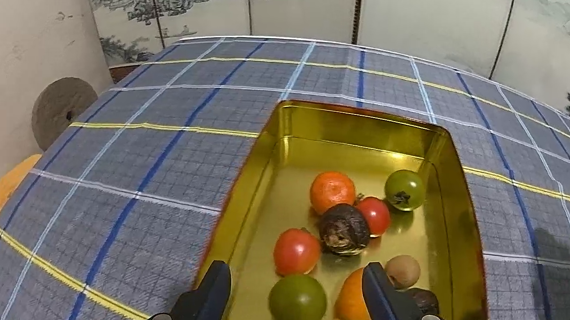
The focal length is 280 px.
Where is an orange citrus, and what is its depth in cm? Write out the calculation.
Location: (332, 189)
Edges: (310, 197), (353, 183)
Apparent size = sqrt((353 - 310)^2 + (197 - 183)^2) = 45 px
True size: about 3.6 cm
Distance from the camera = focal length * true size / apparent size = 280 * 3.6 / 45 = 22.4 cm
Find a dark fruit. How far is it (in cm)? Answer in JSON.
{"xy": [344, 231], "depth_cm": 18.5}
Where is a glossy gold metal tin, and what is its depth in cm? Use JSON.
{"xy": [305, 140], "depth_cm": 29.2}
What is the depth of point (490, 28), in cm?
58.8
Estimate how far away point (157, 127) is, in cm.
32.0
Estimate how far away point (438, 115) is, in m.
0.344
